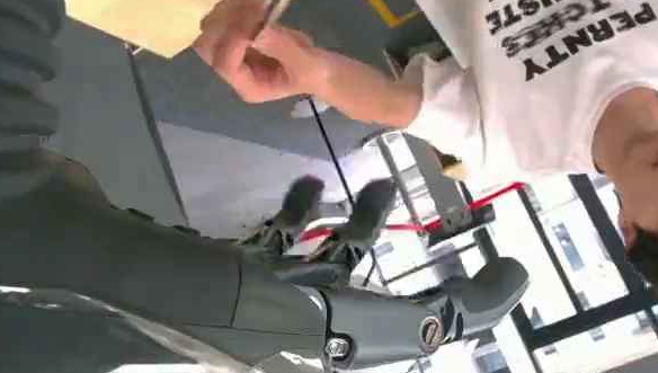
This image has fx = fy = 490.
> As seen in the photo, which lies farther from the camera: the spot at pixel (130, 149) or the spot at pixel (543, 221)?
The spot at pixel (543, 221) is more distant.
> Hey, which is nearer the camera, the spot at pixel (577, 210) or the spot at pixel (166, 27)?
The spot at pixel (166, 27), I think.
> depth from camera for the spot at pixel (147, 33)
The spot at pixel (147, 33) sits about 544 millimeters away.
